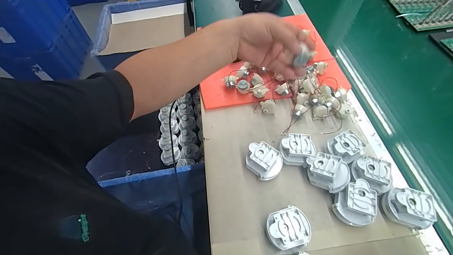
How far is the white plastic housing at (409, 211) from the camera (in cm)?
36.2
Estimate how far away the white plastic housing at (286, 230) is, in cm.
35.1
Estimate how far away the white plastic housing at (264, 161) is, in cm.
41.6
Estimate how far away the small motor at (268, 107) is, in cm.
48.7
